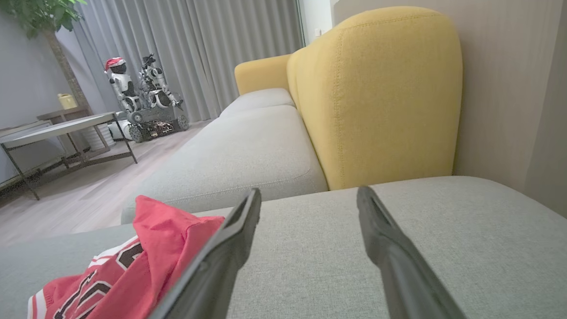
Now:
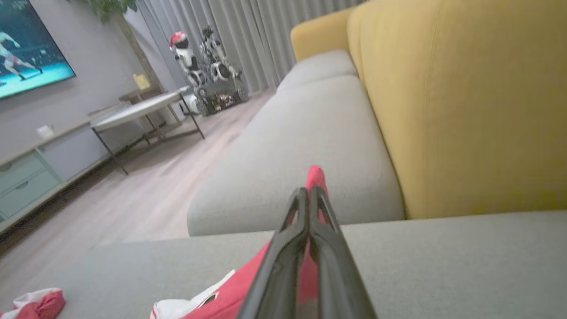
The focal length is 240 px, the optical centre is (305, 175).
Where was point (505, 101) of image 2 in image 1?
[386, 100]
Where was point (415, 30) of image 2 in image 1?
[326, 52]
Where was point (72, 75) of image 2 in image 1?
out of view
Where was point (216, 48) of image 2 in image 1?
[156, 76]
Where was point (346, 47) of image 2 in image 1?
[286, 86]
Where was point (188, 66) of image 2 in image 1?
[124, 91]
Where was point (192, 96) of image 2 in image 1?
[125, 122]
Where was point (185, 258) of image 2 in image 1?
[125, 230]
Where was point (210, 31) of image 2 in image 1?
[151, 59]
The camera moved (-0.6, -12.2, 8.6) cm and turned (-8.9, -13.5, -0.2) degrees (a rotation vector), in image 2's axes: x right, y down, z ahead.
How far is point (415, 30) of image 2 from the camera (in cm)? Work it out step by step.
In image 1: (326, 52)
Lens distortion: small
With the camera's turn undone = (326, 52) rotated by (8.9, 13.5, 0.2) degrees = (391, -8)
Shift in y = -8 - 30 = -38 px
Pixels from centre = -8 - 175 = -183 px
Depth = (focal length * move down - pixels from centre * move ahead) / shift = (240 * (-12.2) - (-183) * 8.6) / (-38) = (-2928 - (-1573.8)) / (-38) = -1354.2 / (-38) = 35.6 cm
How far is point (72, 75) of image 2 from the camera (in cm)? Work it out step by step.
In image 1: out of view, so can't triangulate
Depth: about 222.0 cm
